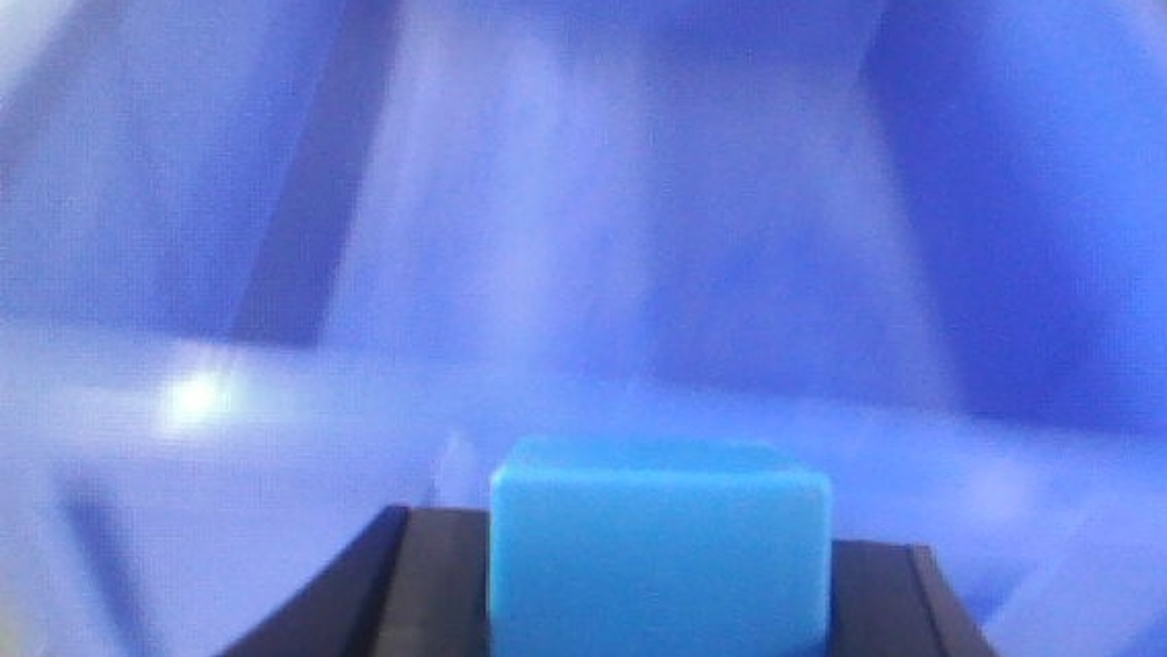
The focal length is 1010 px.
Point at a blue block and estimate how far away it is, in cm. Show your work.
Position in the image: (661, 565)
Edge pixels: (492, 624), (825, 629)
Apparent size = √((825 - 492)² + (629 - 624)²) = 333 px
Actual size ≈ 3.2 cm
Depth = focal length × actual size / apparent size = 1010 × 3.2 / 333 = 9.7 cm
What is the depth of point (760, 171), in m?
0.563
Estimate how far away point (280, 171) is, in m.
0.472
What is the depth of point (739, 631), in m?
0.099
